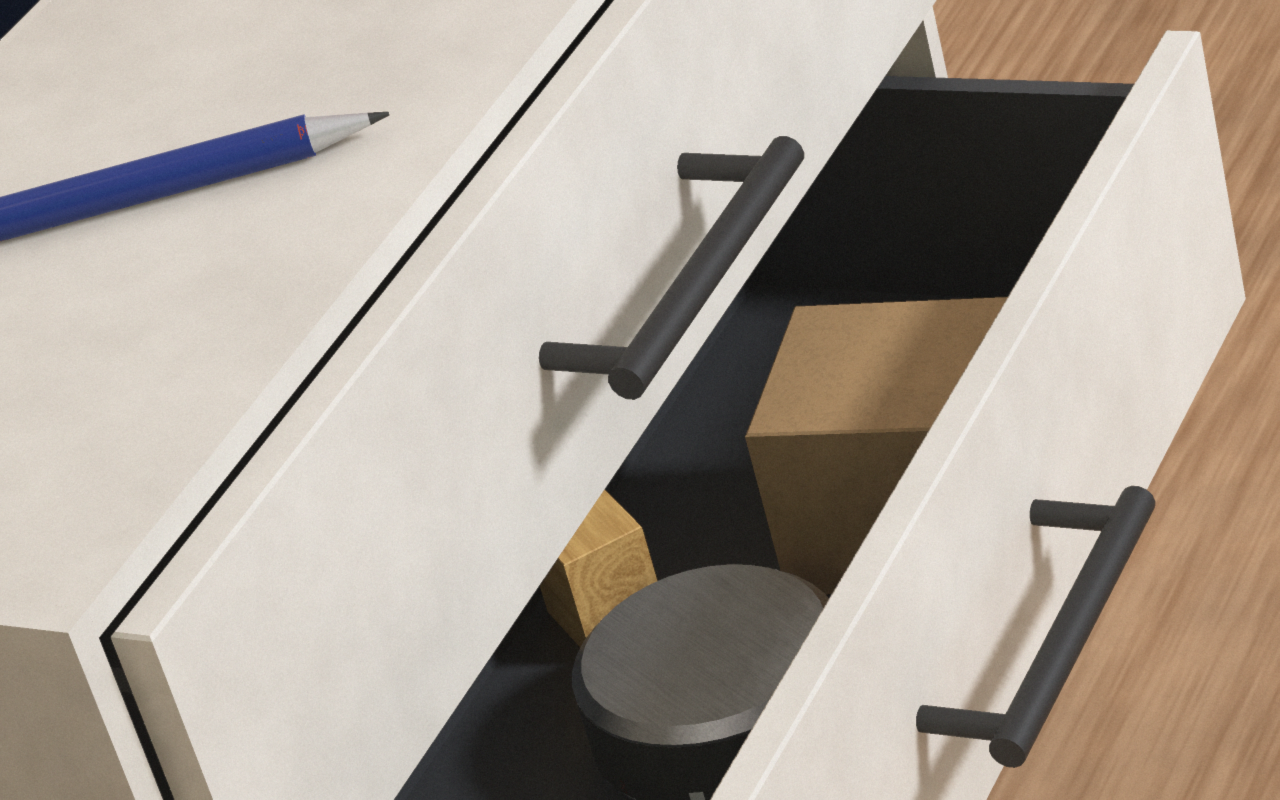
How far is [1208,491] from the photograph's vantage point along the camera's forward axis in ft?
4.793

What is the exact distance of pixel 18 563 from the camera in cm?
92.9

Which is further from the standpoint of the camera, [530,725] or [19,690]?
[530,725]

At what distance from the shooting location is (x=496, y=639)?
3.470 ft

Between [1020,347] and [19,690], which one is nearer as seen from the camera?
[19,690]

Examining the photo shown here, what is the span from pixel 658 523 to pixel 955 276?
0.494 feet

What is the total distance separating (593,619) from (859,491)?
97 mm

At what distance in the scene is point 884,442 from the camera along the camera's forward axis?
119.8 cm

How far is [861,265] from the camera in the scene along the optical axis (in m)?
1.376

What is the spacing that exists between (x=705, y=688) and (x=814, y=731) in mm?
131

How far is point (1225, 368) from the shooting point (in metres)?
1.523

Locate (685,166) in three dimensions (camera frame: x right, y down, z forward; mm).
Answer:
(13, -69, 1134)

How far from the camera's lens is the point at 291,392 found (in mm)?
979

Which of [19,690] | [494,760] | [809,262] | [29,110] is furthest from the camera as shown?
[809,262]

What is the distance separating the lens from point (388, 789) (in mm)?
1012

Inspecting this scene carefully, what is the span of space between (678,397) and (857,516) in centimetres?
15.2

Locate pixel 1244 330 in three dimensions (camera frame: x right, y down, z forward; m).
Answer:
(0.243, -0.028, 1.541)
